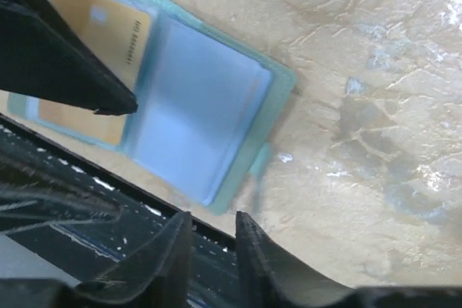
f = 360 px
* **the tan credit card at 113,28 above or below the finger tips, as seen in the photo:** Above
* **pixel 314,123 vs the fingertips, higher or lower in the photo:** Higher
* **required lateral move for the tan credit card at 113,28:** Left
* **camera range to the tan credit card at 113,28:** 19.7 centimetres
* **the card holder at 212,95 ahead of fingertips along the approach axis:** 8.0 centimetres
